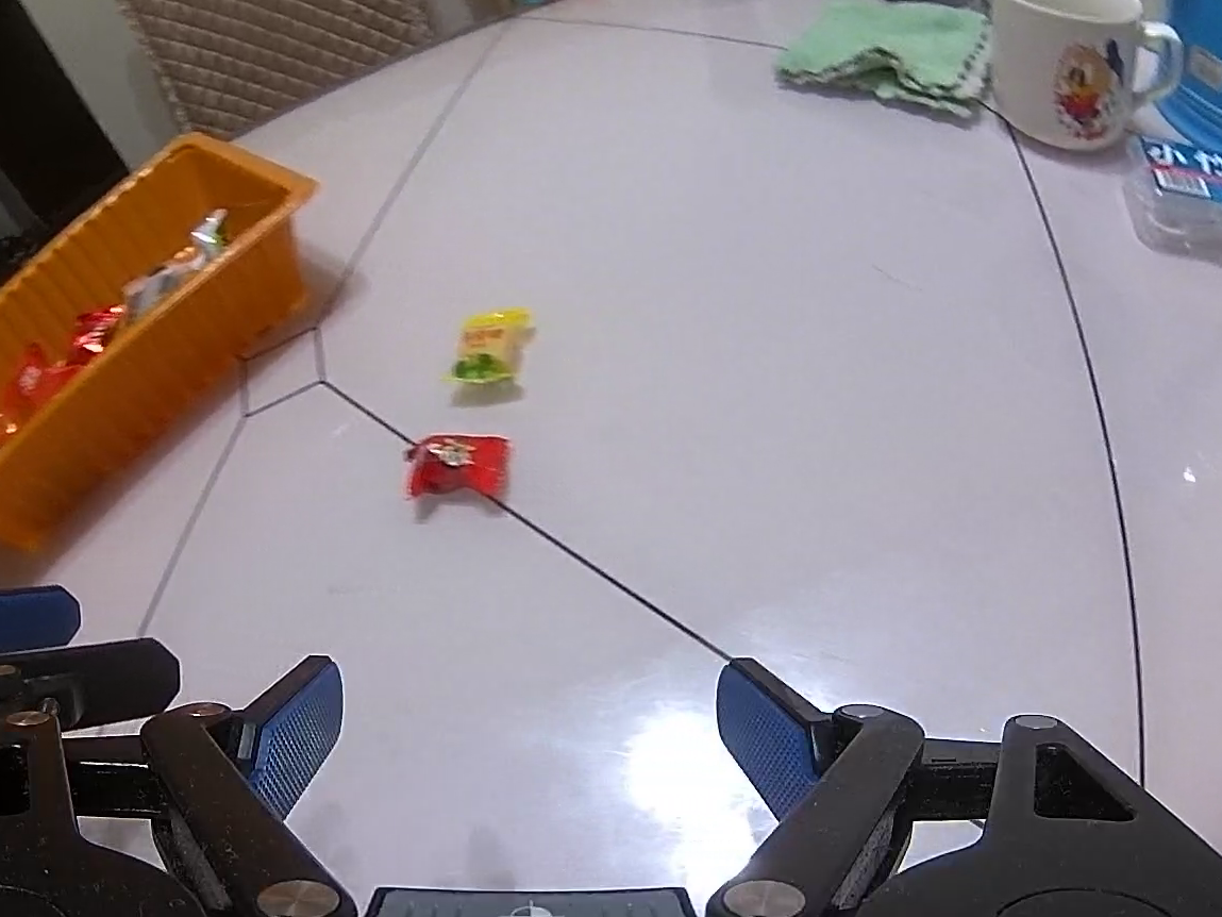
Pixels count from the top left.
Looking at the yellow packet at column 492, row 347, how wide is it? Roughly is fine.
3 centimeters
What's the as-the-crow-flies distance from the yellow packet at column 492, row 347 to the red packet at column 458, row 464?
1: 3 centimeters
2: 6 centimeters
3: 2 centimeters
2
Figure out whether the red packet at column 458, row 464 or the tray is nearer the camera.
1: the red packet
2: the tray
1
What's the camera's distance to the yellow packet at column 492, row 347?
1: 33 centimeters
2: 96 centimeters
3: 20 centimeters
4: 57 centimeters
1
